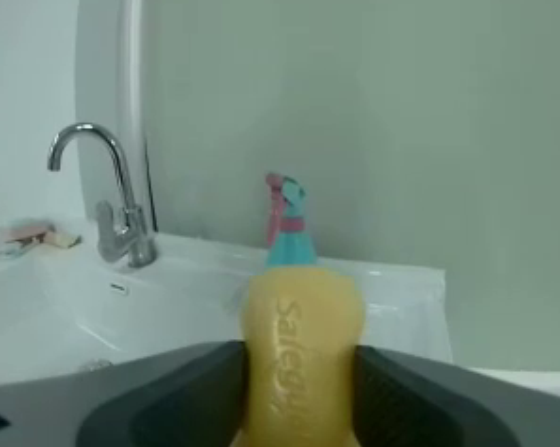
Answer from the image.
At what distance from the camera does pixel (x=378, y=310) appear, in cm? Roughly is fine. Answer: roughly 37 centimeters
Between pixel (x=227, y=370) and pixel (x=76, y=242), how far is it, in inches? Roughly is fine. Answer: roughly 27 inches
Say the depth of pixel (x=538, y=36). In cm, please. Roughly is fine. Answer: roughly 34 centimeters
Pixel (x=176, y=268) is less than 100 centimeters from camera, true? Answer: yep
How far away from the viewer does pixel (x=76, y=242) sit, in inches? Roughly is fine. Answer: roughly 24 inches
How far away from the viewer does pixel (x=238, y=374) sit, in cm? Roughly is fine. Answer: roughly 9 centimeters
